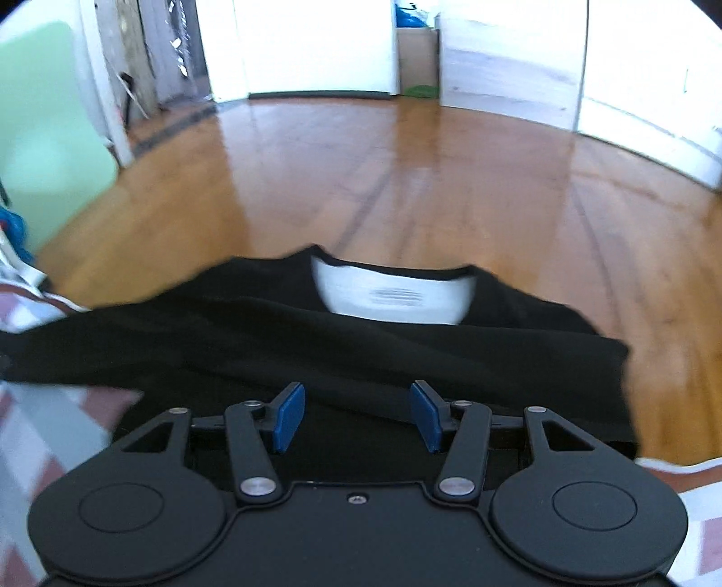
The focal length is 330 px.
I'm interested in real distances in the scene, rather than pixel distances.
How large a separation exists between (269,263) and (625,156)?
3.239 feet

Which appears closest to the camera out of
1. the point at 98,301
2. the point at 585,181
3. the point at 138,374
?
the point at 138,374

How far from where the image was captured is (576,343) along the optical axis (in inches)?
10.47

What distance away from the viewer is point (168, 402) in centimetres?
25.5

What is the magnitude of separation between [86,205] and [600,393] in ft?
3.528

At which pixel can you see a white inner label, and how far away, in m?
(397,296), 0.326 m

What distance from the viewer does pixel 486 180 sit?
0.494m

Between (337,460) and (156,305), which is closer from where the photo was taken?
(337,460)

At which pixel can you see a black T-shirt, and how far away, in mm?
(280, 343), 288 mm

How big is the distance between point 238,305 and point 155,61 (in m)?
2.344

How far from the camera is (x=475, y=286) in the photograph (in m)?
0.325

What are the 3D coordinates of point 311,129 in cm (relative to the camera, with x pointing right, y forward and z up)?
(-10.7, 73.6, 45.4)

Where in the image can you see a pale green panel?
(50, 136)

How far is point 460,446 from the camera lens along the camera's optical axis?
7.0 cm

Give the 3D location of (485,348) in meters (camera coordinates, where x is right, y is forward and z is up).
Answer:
(0.112, 0.274, -0.029)

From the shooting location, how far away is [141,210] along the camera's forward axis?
0.550 metres

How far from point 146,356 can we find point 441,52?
1033 mm

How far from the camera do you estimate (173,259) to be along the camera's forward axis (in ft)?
1.350

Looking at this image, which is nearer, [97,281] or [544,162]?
[97,281]

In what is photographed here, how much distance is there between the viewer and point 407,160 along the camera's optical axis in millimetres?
555
